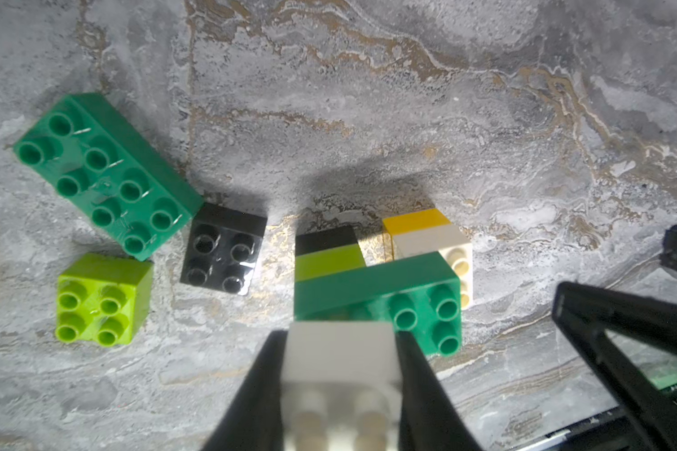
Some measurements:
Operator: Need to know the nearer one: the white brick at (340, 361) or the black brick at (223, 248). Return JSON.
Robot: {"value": "white brick"}
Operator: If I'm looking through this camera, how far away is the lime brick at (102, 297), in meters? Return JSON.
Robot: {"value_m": 0.14}
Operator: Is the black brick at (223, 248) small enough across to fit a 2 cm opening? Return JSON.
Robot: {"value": false}
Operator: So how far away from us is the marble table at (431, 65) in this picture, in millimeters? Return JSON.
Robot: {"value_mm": 146}
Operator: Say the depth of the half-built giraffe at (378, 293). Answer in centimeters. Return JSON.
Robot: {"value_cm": 11}
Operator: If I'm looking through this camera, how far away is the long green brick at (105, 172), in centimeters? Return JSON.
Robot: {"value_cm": 12}
